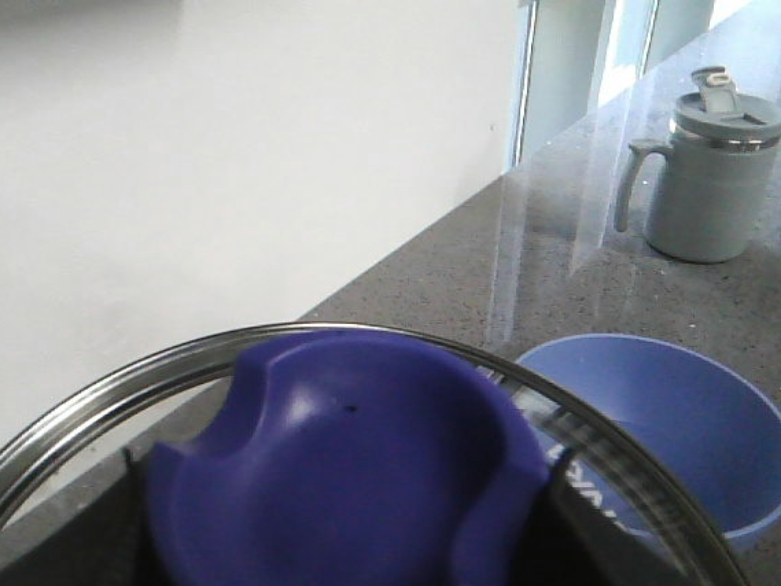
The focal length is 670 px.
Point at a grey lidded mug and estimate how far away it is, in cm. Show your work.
Position in the image: (706, 170)
Edge pixels: (668, 255), (729, 72)
Apparent size = √((729 - 668)² + (255 - 72)²) = 193 px
Physical size ≈ 15.9 cm
Distance = focal length × physical size / apparent size = 670 × 15.9 / 193 = 55.2 cm
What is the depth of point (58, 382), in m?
0.39
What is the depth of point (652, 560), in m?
0.08
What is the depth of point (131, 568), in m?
0.08
